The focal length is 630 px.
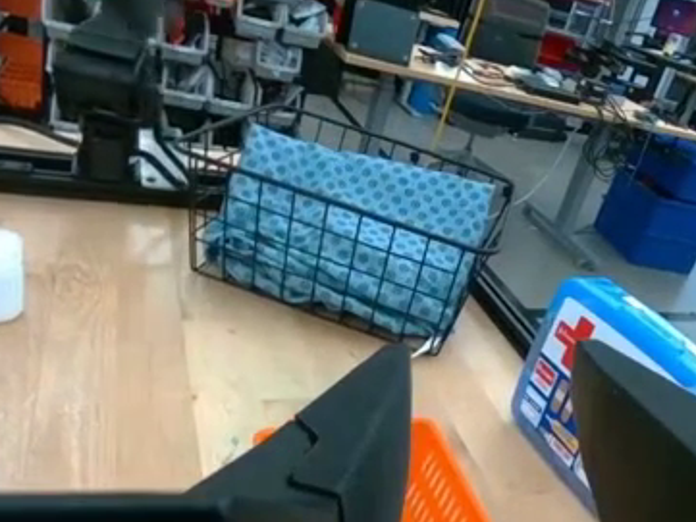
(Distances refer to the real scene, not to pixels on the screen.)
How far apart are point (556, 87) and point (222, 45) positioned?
1.492 metres

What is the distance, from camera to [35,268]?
1.795ft

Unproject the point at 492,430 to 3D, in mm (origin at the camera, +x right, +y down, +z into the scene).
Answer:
(114, 133, 477)

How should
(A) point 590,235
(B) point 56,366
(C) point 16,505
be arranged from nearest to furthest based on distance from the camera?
1. (C) point 16,505
2. (B) point 56,366
3. (A) point 590,235

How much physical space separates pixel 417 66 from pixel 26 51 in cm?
147.3

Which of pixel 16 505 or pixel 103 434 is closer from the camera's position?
pixel 16 505

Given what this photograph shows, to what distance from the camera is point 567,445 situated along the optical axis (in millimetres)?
435

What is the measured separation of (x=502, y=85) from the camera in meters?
2.528

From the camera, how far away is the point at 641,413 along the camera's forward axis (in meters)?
0.073

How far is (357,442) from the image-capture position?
0.069 meters

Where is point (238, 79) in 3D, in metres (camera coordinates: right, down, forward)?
(-0.393, -0.664, 2.354)

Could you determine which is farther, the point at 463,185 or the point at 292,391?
the point at 463,185

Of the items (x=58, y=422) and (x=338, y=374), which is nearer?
(x=58, y=422)

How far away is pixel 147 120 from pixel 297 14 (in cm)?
171.9

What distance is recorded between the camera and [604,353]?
9.5 centimetres

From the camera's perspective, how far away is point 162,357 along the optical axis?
1.578 ft

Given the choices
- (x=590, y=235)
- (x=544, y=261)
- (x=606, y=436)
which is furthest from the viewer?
(x=590, y=235)

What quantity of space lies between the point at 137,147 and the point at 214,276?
0.619 ft

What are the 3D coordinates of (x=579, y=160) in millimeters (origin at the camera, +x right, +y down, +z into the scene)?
(1216, -526, 3143)

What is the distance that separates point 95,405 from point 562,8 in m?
5.136

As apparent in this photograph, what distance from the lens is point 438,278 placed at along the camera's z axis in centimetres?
53.6

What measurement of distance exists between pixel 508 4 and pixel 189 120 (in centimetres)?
199.8

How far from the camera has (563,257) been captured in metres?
3.104
